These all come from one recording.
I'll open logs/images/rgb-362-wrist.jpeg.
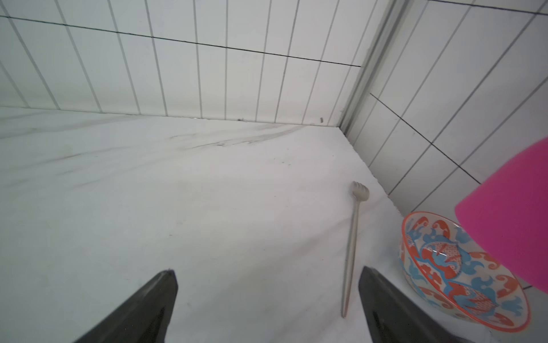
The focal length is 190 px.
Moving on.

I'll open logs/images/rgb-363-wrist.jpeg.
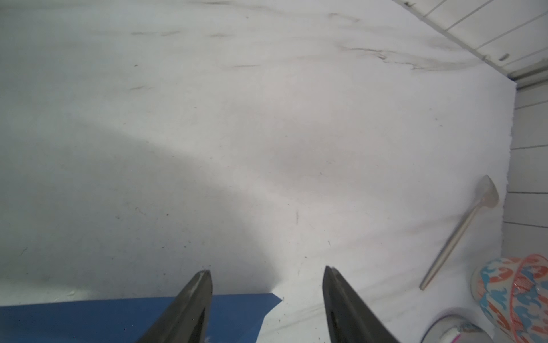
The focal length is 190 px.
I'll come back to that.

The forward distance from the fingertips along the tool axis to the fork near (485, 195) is 8.4 inches.
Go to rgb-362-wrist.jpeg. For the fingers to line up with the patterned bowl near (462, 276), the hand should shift 8.8 inches right.
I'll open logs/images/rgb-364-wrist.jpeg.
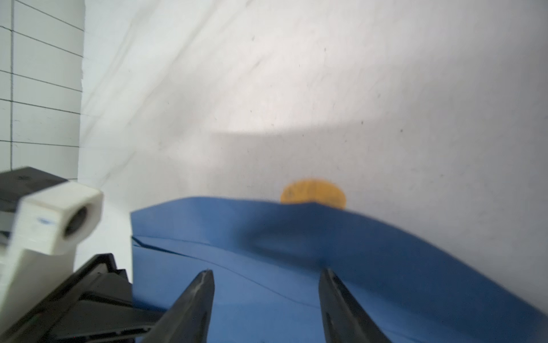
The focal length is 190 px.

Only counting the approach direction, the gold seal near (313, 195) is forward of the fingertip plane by 1.9 inches.
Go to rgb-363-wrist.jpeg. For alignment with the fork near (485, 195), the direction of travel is right.
